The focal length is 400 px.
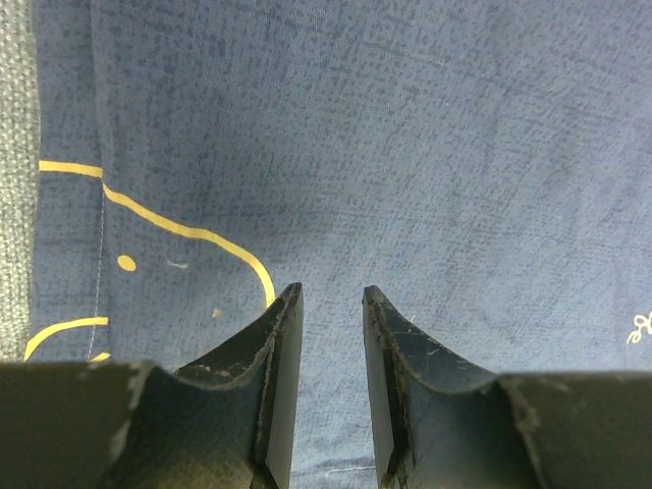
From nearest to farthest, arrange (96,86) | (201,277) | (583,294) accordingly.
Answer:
(96,86) < (201,277) < (583,294)

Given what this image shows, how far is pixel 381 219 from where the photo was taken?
17.3 cm

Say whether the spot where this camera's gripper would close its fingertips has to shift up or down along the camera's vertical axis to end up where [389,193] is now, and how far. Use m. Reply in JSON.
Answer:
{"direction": "up", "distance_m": 0.041}

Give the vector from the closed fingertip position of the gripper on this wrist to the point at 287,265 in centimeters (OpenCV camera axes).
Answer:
(-2.0, -1.0, 2.2)

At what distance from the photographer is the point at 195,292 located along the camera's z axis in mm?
157

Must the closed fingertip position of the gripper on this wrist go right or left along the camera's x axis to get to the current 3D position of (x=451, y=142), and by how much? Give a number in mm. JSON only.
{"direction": "right", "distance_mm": 49}

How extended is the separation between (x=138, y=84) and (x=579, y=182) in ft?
0.628

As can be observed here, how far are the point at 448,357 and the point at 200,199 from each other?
0.098m

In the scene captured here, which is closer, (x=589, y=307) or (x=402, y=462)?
(x=402, y=462)

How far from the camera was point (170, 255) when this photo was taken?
0.472 ft

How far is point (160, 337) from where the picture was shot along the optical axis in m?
0.160

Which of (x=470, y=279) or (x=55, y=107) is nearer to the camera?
(x=55, y=107)

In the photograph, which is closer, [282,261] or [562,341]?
[282,261]

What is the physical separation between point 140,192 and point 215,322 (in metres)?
0.067

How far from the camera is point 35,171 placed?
0.436ft

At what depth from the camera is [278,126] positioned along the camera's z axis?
0.138 m

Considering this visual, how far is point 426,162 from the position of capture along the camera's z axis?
0.166 meters

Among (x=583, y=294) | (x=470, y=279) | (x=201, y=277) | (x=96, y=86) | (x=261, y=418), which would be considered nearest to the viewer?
(x=261, y=418)

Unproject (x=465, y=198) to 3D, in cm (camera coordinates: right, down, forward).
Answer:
(6.0, -2.1, 17.9)

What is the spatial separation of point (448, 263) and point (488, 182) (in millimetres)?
43

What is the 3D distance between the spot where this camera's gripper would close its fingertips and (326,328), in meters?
0.052

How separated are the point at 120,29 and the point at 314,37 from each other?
5.5 centimetres

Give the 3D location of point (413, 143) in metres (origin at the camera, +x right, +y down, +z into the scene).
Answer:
(0.033, -0.041, 0.160)

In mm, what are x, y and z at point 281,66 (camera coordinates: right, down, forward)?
(-16, -57, 127)

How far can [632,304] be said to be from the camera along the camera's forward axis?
0.251 m

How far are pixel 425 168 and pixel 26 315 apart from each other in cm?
17.2

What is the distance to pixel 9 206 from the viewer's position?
0.136 metres
